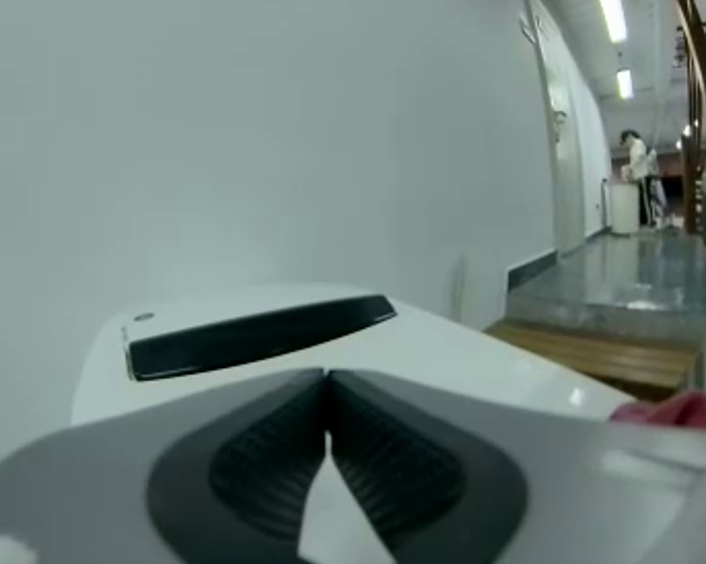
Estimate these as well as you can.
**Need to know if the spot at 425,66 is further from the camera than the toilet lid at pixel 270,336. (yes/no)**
Yes

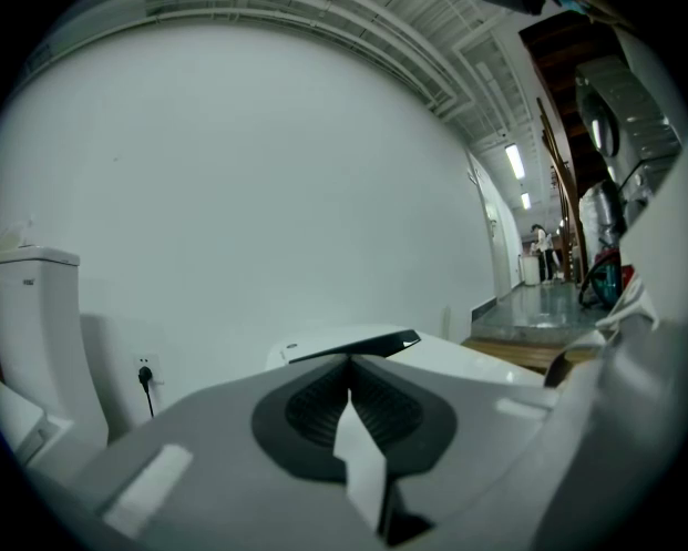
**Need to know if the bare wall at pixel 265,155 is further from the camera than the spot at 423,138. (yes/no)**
No

